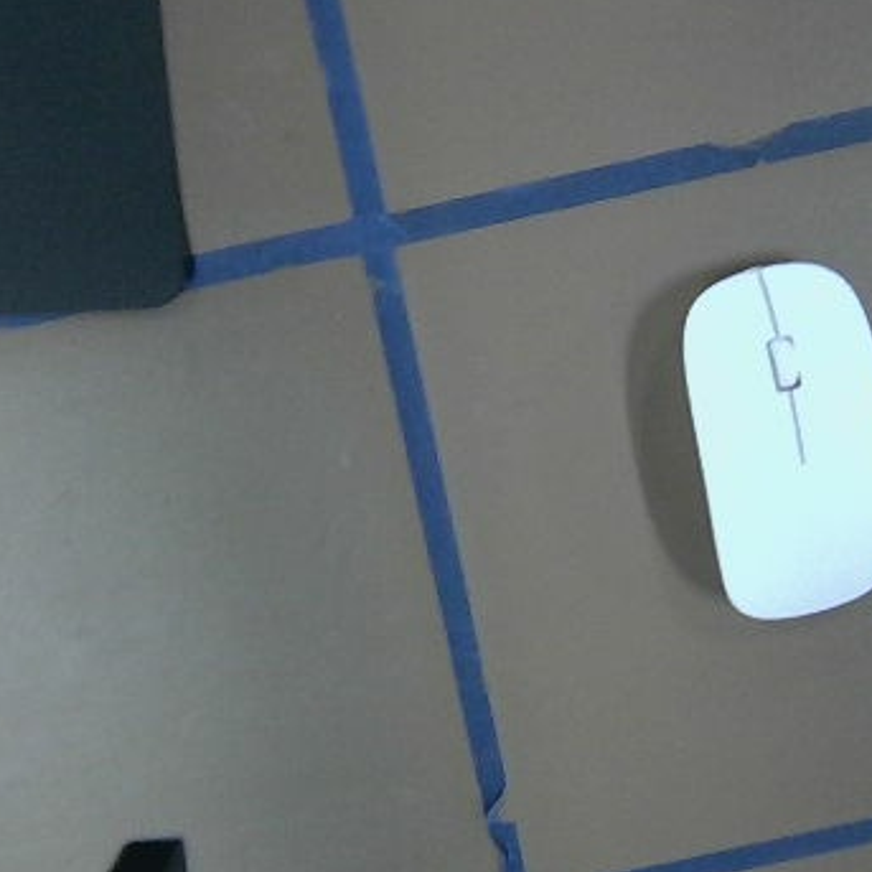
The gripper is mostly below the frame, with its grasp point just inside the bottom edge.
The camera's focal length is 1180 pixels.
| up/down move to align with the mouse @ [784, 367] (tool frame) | 0.060 metres up |
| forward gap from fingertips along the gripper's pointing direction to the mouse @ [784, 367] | 0.194 metres |
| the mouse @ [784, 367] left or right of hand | Right |
